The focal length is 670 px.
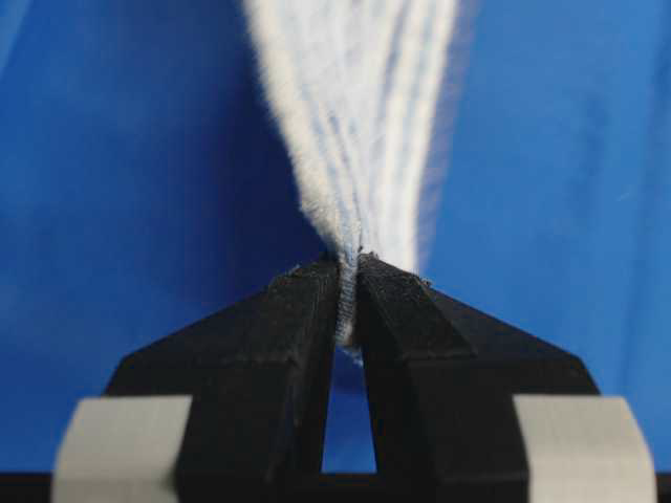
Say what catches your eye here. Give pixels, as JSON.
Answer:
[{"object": "towel", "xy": [352, 136]}]

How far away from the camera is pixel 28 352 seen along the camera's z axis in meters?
0.238
